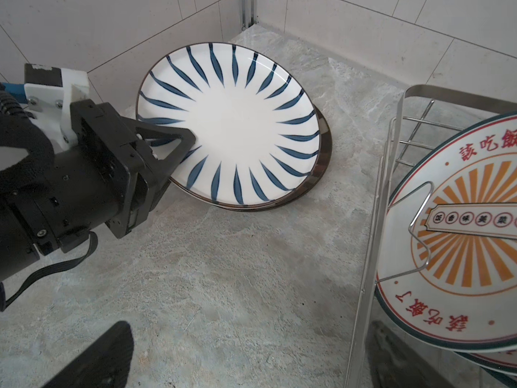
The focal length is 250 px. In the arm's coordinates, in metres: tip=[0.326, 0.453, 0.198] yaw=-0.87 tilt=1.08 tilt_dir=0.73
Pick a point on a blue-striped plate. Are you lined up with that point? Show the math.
Blue-striped plate: at (215, 88)
Where the gripper would land, going straight down: (251, 362)
Error right in the picture ~ -0.033 m
Error up in the picture ~ 0.258 m
Picture right, in the arm's axes = (cos(yaw), sin(yaw)) = (cos(-0.87), sin(-0.87)) = (0.645, -0.764)
Picture up, in the arm's axes = (-sin(yaw), cos(yaw)) = (0.764, 0.645)
Move = error right * picture right + error up * picture up = -0.033 * (0.645, -0.764) + 0.258 * (0.764, 0.645) = (0.176, 0.192) m
Goal = tip + move = (0.326, 0.453) + (0.176, 0.192) = (0.502, 0.645) m
Length of the move = sqrt(0.176**2 + 0.192**2) = 0.260 m
Lined up (within 0.02 m)? 0.260 >= 0.02, so no
